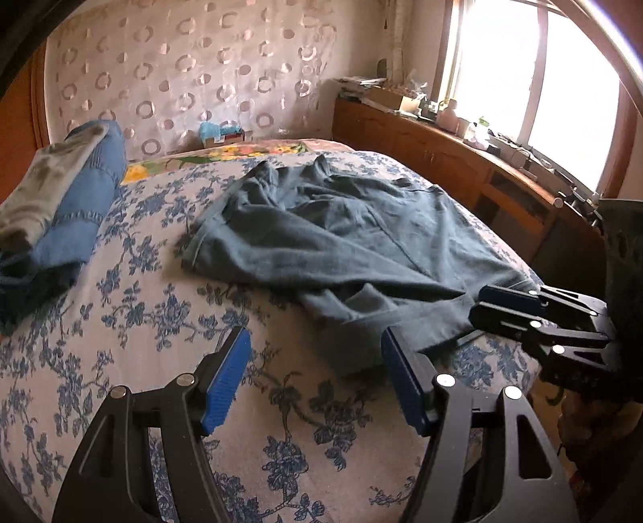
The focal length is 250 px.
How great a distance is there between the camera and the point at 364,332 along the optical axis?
14.6cm

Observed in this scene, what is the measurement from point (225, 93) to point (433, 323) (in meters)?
2.089

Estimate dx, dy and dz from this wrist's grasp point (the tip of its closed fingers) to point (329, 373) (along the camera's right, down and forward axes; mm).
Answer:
(9, 30, 22)

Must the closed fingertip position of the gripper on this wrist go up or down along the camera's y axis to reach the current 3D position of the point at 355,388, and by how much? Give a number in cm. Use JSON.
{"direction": "down", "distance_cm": 3.9}

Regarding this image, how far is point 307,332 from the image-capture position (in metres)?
0.174

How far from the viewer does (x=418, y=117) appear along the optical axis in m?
1.443

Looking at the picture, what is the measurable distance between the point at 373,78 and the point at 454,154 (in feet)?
4.278

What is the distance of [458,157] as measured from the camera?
44.82 inches

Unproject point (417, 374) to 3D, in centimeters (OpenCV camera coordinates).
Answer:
(3.5, 3.5, 7.6)

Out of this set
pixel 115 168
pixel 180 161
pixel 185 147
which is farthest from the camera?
pixel 185 147

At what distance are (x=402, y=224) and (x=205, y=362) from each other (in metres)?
0.242

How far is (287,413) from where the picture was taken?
130mm

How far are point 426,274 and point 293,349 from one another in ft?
0.435

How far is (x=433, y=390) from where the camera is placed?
6.8 cm

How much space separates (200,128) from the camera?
61.48 inches

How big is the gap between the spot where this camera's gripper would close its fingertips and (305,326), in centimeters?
4.7

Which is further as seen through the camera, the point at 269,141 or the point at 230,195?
the point at 269,141

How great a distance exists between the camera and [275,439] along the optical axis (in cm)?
11.8

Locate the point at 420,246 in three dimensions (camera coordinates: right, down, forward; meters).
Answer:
(0.107, -0.027, 0.239)

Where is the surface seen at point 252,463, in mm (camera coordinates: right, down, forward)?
(-35, 105, 105)

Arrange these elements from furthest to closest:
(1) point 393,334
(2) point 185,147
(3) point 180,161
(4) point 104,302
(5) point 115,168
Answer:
1. (2) point 185,147
2. (3) point 180,161
3. (5) point 115,168
4. (4) point 104,302
5. (1) point 393,334

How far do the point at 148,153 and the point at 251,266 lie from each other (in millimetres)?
2033

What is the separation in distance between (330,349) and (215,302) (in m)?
0.095

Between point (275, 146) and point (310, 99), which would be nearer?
point (275, 146)

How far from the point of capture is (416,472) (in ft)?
0.345

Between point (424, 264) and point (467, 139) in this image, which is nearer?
point (424, 264)

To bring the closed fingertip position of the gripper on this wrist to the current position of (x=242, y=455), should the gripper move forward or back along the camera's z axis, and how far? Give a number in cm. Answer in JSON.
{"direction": "back", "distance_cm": 2.3}
